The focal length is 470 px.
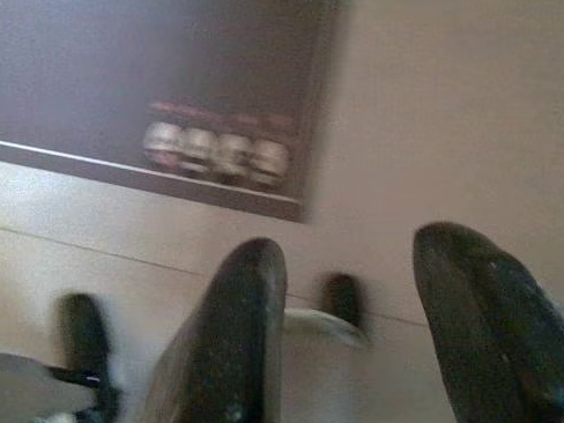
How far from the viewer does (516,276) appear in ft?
0.23

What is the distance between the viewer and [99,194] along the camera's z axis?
67.2cm

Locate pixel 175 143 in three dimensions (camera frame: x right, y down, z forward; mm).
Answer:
(-150, -96, 662)

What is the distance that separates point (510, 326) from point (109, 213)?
26.27 inches

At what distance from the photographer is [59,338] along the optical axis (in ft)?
2.17

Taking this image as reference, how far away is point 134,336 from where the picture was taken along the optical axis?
0.66 meters

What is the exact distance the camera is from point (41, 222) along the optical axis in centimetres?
67.7

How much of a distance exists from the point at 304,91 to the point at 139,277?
350mm

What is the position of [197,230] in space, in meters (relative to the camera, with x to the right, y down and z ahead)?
(-0.119, 0.027, 0.658)

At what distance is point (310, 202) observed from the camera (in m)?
0.65

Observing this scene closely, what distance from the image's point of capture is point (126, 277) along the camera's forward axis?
0.66 meters

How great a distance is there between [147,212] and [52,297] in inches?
7.21

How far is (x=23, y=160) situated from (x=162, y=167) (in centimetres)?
20.7

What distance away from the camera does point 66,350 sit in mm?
608

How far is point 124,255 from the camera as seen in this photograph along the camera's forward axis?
66.5 cm

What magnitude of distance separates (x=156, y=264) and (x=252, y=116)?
0.814 ft

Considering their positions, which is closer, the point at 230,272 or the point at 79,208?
the point at 230,272

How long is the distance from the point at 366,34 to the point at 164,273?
1.437ft

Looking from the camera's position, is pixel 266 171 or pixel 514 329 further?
pixel 266 171

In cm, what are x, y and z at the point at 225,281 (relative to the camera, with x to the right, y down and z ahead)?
(-0.9, 1.1, 7.3)

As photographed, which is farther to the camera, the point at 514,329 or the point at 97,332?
the point at 97,332
